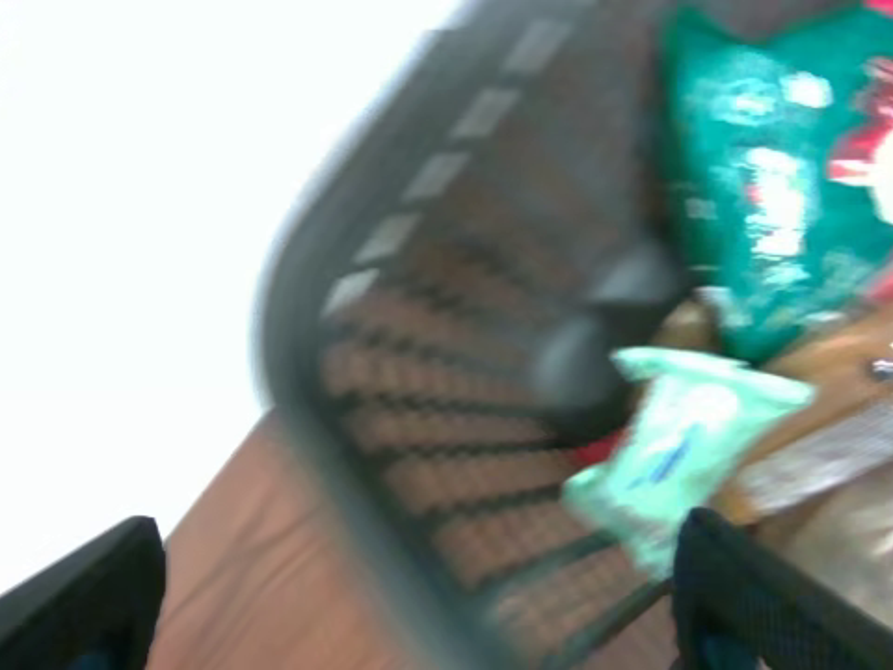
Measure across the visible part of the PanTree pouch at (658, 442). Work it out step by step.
True size ≈ 10.9 cm
Opposite edges: (594, 521), (726, 360)
Apparent size = √((726 − 594)² + (521 − 360)²) = 208 px
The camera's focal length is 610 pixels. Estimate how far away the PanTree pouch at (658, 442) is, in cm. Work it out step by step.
Distance from the camera = focal length × true size ÷ apparent size = 610 × 10.9 ÷ 208 = 32.0 cm
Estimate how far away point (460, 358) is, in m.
0.37
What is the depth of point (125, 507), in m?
0.64
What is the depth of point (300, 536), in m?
0.59
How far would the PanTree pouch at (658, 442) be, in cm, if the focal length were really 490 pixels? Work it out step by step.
Distance from the camera = focal length × true size ÷ apparent size = 490 × 10.9 ÷ 208 = 25.7 cm
